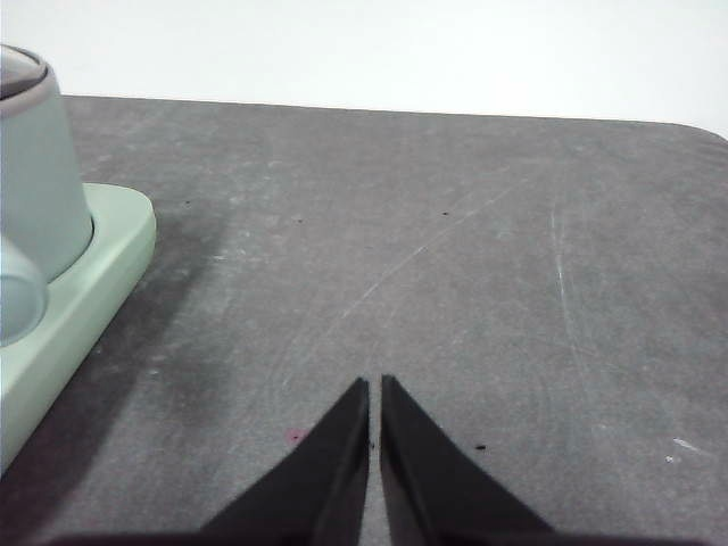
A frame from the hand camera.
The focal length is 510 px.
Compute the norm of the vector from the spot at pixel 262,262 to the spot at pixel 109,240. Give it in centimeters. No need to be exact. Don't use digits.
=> eleven centimetres
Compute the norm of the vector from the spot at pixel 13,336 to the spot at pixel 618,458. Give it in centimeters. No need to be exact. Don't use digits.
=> twenty-six centimetres
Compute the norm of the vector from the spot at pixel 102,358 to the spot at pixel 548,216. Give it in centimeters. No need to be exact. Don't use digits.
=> thirty-six centimetres
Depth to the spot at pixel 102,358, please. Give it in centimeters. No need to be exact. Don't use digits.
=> twenty-nine centimetres
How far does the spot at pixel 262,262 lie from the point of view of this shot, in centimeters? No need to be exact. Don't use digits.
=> thirty-seven centimetres
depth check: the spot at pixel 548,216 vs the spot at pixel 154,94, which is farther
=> the spot at pixel 154,94
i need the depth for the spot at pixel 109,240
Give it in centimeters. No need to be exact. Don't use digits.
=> twenty-nine centimetres
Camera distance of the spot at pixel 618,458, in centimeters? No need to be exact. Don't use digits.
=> twenty-five centimetres
